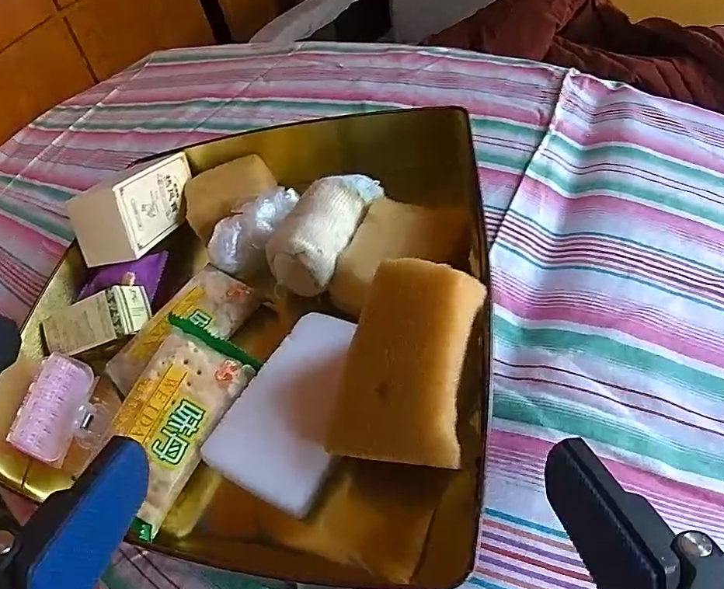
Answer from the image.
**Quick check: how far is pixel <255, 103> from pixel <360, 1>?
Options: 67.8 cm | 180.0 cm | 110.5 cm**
67.8 cm

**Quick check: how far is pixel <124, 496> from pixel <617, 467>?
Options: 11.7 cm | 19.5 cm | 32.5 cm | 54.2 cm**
19.5 cm

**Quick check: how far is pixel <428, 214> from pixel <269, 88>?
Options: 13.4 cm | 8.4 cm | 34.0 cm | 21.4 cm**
34.0 cm

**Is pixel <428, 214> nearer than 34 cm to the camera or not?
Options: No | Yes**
Yes

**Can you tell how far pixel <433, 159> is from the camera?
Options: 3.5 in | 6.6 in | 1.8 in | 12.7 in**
12.7 in

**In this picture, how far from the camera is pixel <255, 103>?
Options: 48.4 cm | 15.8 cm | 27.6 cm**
48.4 cm

